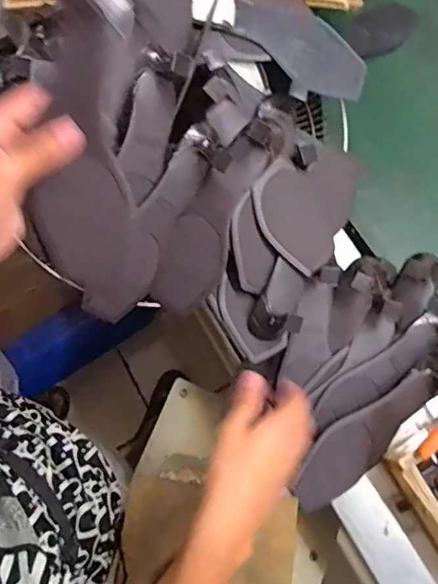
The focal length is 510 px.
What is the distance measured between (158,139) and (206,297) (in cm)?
17.6

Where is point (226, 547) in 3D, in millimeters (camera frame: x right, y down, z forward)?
(6, 200, 410)

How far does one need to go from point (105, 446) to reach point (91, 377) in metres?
0.182

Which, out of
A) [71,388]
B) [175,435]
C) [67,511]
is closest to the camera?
[67,511]

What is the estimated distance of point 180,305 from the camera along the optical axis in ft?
1.885

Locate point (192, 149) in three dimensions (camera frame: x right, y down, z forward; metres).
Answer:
(-0.027, -0.142, 0.508)

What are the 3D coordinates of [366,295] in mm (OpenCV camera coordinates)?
(170, 3, 587)

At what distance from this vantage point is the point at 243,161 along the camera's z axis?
537 millimetres

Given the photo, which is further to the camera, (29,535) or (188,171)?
(188,171)

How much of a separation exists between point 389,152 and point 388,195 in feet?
0.228

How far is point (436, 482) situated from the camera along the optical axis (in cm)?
55.6

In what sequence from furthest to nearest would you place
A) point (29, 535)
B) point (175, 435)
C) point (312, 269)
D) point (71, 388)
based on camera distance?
point (71, 388)
point (175, 435)
point (312, 269)
point (29, 535)

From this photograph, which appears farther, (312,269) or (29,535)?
(312,269)

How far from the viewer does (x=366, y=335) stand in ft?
1.941

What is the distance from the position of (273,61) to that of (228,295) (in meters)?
0.276

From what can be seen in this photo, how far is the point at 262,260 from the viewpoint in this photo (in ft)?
1.841

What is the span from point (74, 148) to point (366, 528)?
1.673 feet

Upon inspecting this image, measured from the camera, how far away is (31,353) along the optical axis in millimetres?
1155

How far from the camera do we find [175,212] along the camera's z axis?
537mm

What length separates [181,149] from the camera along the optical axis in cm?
51.0

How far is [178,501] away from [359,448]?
0.208 meters

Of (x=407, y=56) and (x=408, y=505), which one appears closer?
(x=408, y=505)

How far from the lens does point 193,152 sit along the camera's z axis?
51.0 cm
